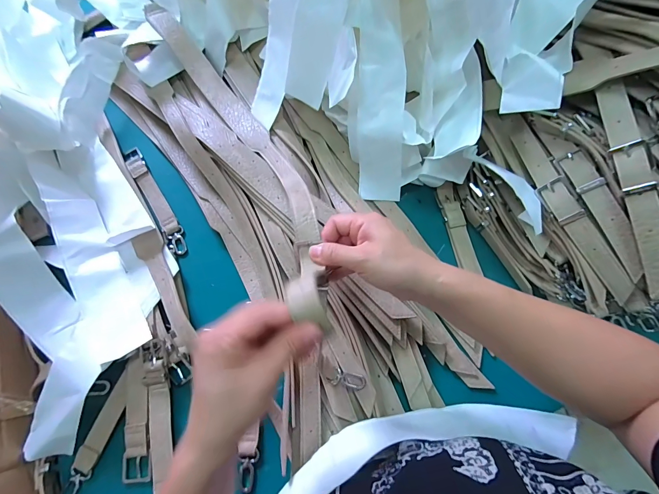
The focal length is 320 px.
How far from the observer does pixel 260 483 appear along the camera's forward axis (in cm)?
37.4

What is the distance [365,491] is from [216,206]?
1.273 feet

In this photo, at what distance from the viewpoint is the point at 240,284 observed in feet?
1.458

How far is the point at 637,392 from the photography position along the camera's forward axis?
9.55 inches

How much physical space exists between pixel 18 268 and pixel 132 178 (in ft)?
0.605

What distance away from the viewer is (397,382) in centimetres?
39.3

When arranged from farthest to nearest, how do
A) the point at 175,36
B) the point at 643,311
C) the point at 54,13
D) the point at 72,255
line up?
the point at 54,13 → the point at 175,36 → the point at 72,255 → the point at 643,311

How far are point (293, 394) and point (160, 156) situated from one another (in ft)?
1.380

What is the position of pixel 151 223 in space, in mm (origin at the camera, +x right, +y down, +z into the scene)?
(-261, -34, 471)

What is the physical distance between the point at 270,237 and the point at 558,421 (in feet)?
1.379

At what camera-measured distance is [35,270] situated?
0.419 metres

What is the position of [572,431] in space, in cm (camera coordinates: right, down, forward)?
(28.9, 22.0, 38.4)

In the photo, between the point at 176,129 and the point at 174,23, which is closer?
the point at 176,129

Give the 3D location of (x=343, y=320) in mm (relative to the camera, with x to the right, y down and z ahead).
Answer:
(17, 89, 389)

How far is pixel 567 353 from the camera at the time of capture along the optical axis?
0.262 metres

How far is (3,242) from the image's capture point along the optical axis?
0.401 metres

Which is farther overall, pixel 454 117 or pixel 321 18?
pixel 454 117

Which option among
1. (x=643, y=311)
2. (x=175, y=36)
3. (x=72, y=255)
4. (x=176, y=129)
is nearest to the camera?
(x=643, y=311)

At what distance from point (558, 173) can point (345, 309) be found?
0.303m

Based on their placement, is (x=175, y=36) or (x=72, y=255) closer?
(x=72, y=255)

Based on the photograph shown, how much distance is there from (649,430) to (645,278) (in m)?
0.189

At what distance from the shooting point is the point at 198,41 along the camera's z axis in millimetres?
564

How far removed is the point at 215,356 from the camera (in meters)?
0.217
